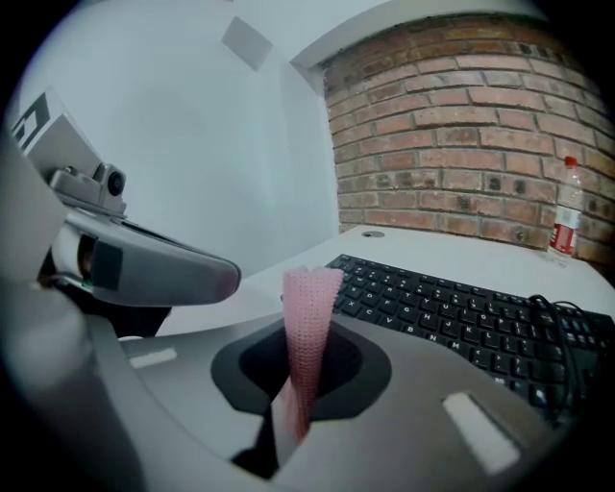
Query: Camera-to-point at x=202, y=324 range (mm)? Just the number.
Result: 153
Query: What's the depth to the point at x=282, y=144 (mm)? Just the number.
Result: 402
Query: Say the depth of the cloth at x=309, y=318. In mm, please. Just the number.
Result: 55
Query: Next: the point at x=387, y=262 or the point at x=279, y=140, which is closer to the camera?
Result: point at x=387, y=262
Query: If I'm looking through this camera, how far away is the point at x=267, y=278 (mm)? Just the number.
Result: 252
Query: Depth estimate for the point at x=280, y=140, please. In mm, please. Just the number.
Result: 396
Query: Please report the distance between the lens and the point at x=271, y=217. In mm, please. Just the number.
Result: 439
